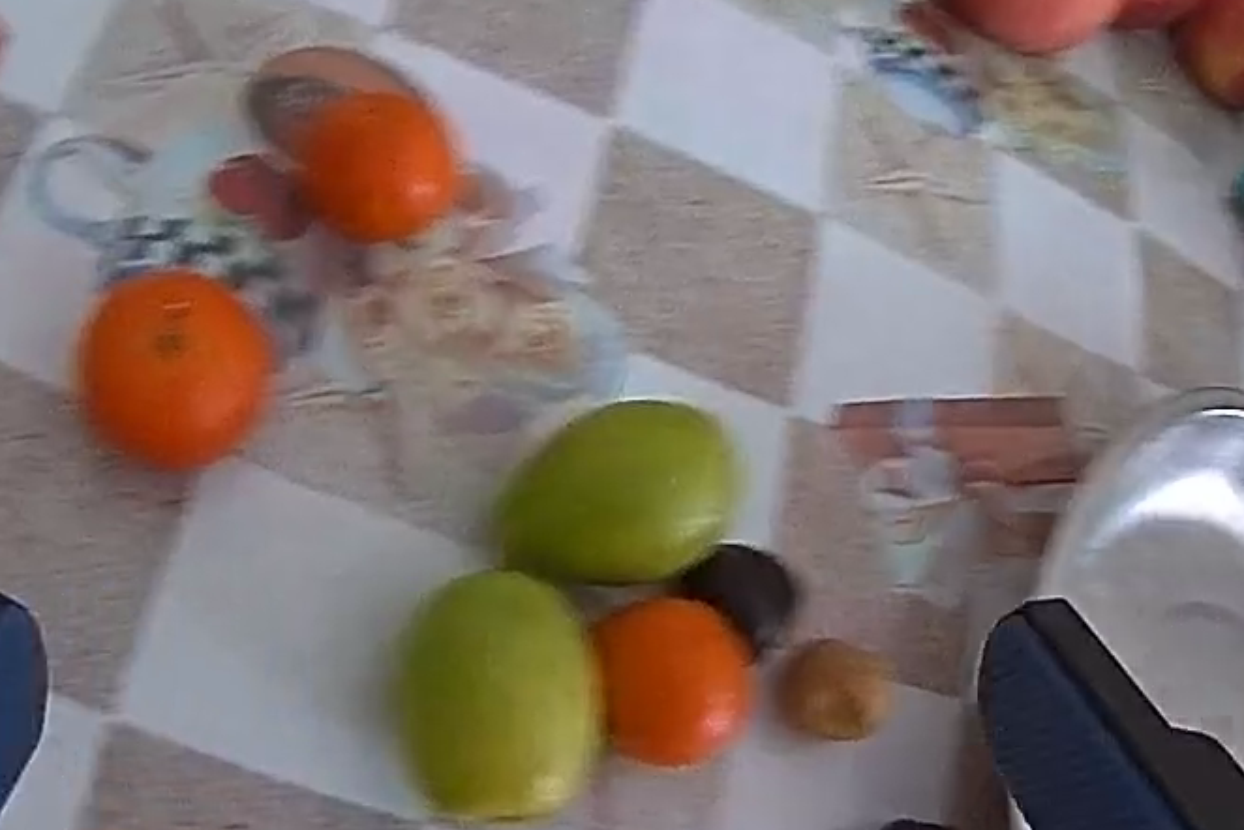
The true width of the green fruit seen at (498, 676) is 3.8 cm.
